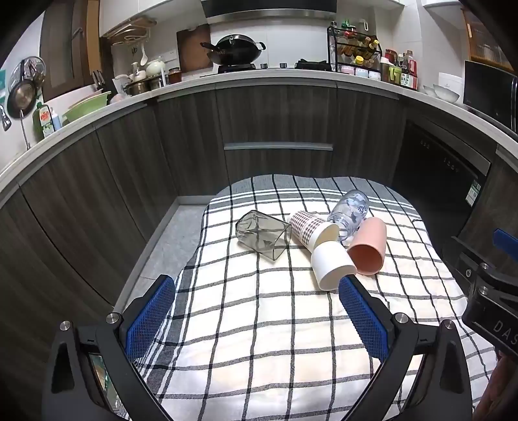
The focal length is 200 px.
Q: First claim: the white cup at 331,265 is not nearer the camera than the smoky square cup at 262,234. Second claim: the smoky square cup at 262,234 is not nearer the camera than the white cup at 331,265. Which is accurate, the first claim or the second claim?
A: the second claim
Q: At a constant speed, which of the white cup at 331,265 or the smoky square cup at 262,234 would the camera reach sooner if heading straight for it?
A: the white cup
